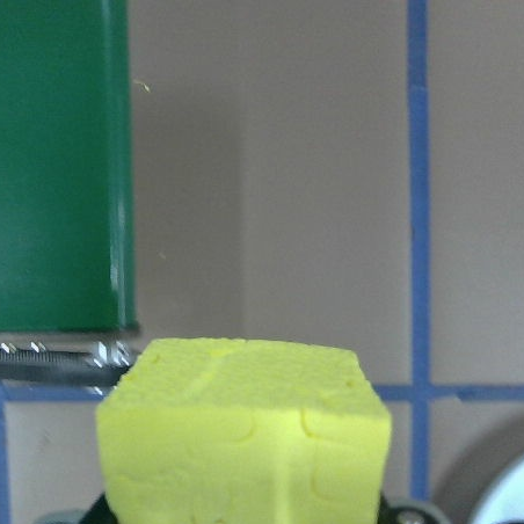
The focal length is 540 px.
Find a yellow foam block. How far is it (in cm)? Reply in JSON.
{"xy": [246, 445], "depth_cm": 11.1}
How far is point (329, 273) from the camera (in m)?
0.293
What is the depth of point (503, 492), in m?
0.290
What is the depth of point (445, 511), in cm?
30.2
